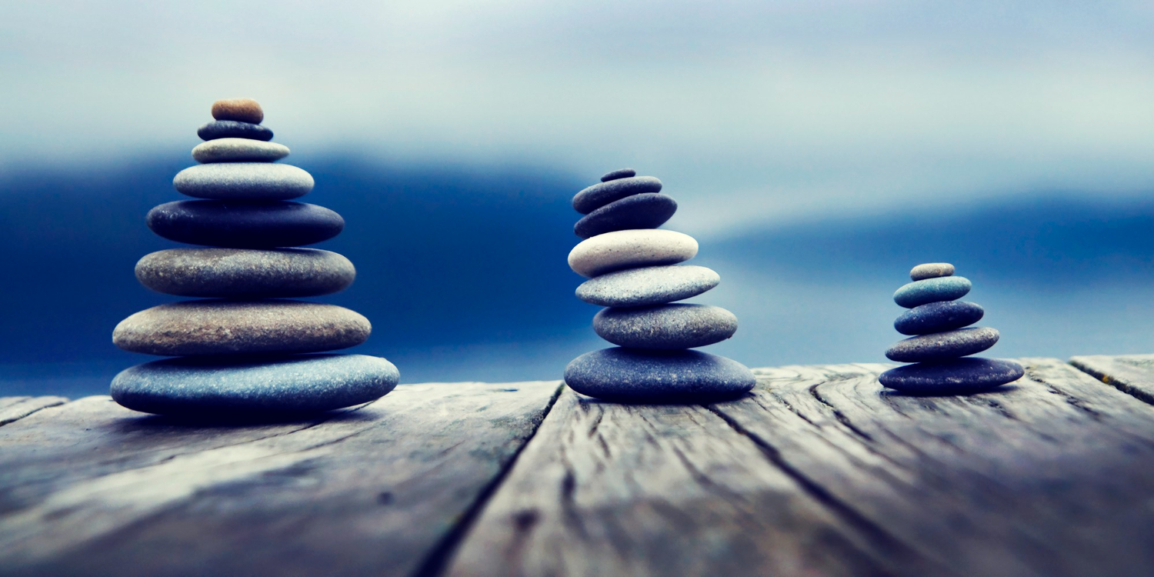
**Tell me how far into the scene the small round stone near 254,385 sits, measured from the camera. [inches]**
13.6 in

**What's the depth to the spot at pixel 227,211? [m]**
0.380 m

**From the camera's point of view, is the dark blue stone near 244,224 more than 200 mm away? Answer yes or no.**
yes

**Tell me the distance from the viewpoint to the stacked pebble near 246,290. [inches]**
14.8 in

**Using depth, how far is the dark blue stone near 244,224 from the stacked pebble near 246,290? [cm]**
3.7 cm

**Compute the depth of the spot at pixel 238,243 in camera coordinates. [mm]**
391 mm

